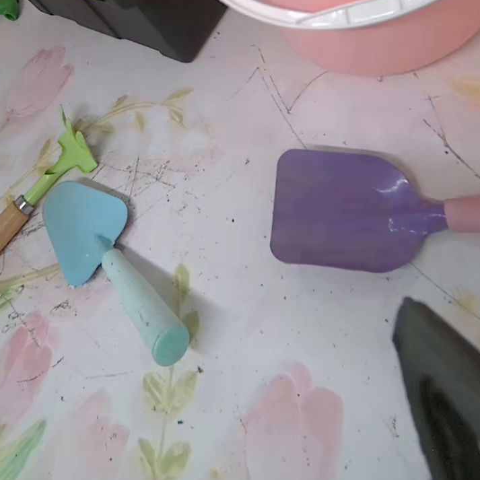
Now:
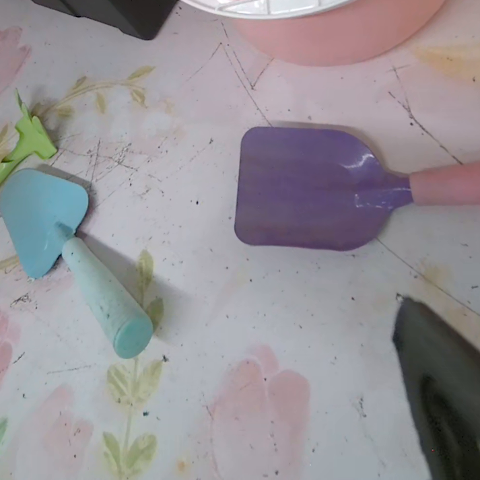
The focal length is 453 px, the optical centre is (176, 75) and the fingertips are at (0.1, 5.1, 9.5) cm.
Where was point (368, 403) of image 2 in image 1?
[401, 423]
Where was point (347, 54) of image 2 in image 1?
[386, 76]
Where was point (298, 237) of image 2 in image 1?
[333, 258]
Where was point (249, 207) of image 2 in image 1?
[284, 227]
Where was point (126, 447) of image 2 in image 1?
[161, 453]
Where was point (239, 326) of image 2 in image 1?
[273, 342]
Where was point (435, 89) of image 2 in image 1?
[471, 120]
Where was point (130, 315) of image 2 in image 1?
[169, 324]
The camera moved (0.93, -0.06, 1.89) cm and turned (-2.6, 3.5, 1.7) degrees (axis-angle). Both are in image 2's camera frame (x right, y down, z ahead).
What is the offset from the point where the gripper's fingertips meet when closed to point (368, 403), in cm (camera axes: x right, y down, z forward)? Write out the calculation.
In image 1: (401, 423)
Lens distortion: small
Corrected for the turn = (401, 423) rotated by (2.6, -3.5, -1.7) degrees = (370, 377)
Parallax in y = 377 − 403 = -26 px
Pixels from centre = 377 − 75 = 302 px
Depth = (focal length × move down − pixels from centre × move ahead) / parallax = (453 × (-0.06) − 302 × 1.89) / (-26) = (-27.18 − 570.78) / (-26) = -597.96 / (-26) = 23.0 cm
Right of the camera ≈ 9.8 cm
Down from the camera ≈ 15.5 cm
From the fingertips = (right, down, depth) − fingertips = (9.8, 15.5, 23.0) − (0.1, 5.1, 9.5) = (9.7, 10.4, 13.5) cm
Between the fingers? no
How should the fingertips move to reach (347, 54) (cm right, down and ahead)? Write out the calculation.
In image 1: (386, 76)
Lens distortion: small
Corrected for the turn = (386, 76) rotated by (2.6, -3.5, -1.7) degrees = (353, 50)
Parallax in x = 353 − 347 = 6 px, too small to triangulate
Depth by eye ≈ 29.7 cm
Right of the camera = (x − centre x) × depth / focal length = (347 − 176) × 29.7 / 453 = 11.2 cm
Down from the camera = (y − centre y) × depth / focal length = (54 − 75) × 29.7 / 453 = -1.4 cm
From the fingertips = (right, down, depth) − fingertips = (11.2, -1.4, 29.7) − (0.1, 5.1, 9.5) = (11.1, -6.5, 20.2) cm
Between the fingers? no
